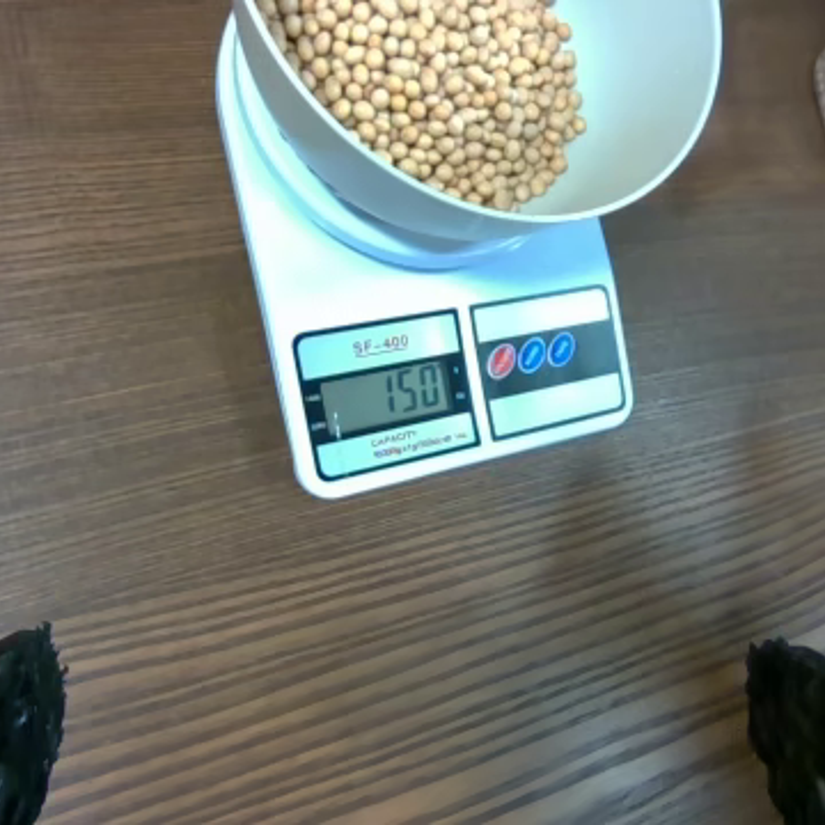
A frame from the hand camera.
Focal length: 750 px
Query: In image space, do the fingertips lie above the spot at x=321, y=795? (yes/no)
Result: Yes
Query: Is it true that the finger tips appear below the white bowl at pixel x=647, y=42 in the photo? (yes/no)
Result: Yes
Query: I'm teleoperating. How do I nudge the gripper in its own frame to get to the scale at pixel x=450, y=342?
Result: Right: 1.0 cm; down: 3.2 cm; forward: 20.5 cm
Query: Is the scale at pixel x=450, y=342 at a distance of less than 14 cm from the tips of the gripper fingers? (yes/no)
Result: No
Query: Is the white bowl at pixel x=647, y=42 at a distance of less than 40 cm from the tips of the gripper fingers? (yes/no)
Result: Yes
